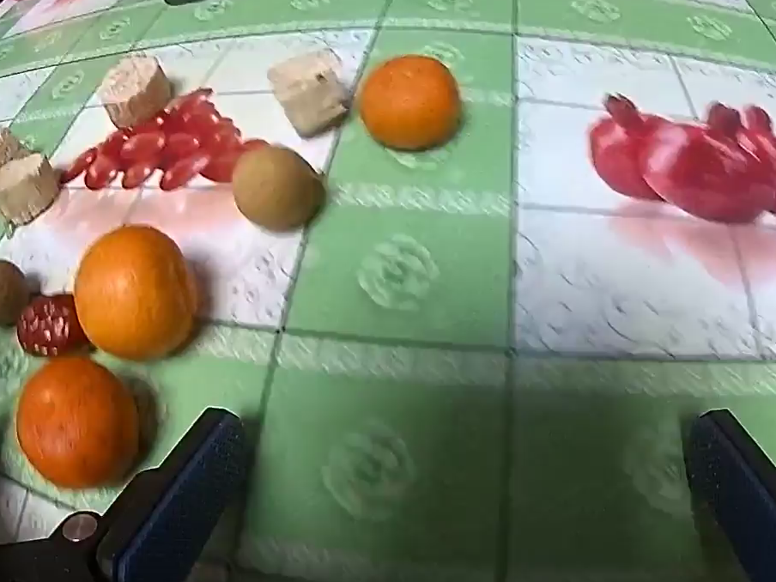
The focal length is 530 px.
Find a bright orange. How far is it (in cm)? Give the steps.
Pixel: (411, 101)
Edge pixels: (359, 102), (460, 102)
Size in the image = 460 - 359 = 101 px
Actual size ≈ 3.1 cm
Depth = focal length * actual size / size in the image = 530 * 3.1 / 101 = 16.3 cm
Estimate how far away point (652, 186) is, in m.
0.158
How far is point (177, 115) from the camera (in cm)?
18.0
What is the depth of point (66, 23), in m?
0.251
